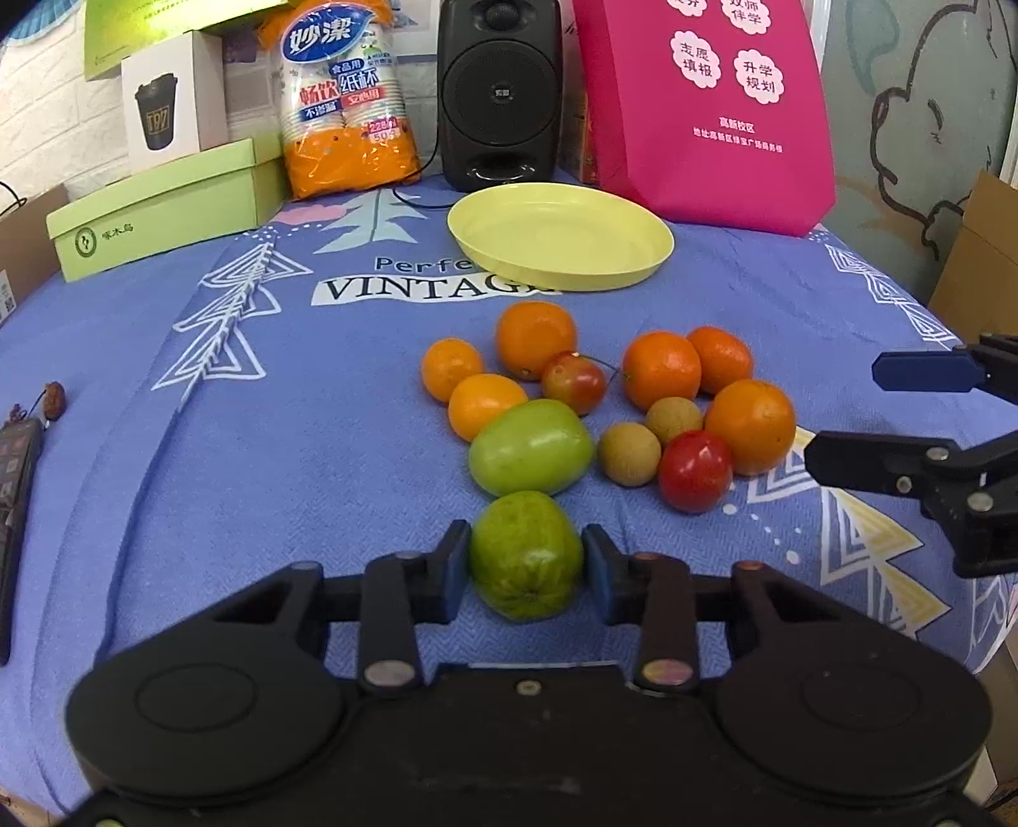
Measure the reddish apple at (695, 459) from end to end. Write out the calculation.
Actual size ~ 3.2 cm
Endpoints: (695, 430), (695, 513)
Apparent size = 513 - 430 = 83 px
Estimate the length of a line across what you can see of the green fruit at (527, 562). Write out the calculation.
Actual size ~ 3.9 cm
Endpoints: (504, 497), (547, 617)
Apparent size = sqrt((547 - 504)**2 + (617 - 497)**2) = 127 px
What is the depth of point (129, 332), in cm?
26.0
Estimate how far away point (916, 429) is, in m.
0.22
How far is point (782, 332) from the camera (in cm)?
30.1
